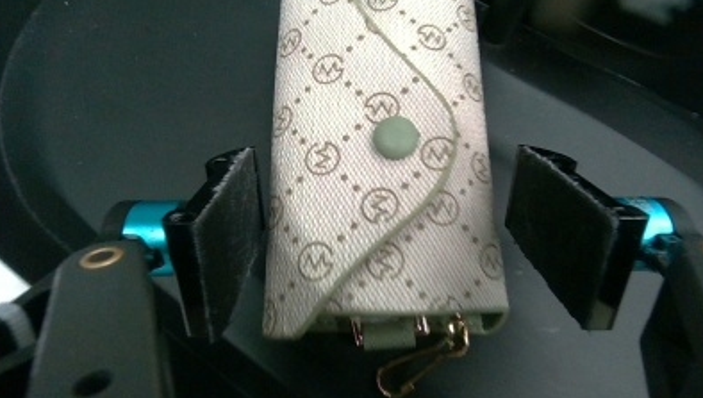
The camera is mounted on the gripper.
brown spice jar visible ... No.
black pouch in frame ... No.
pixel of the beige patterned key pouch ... <379, 150>
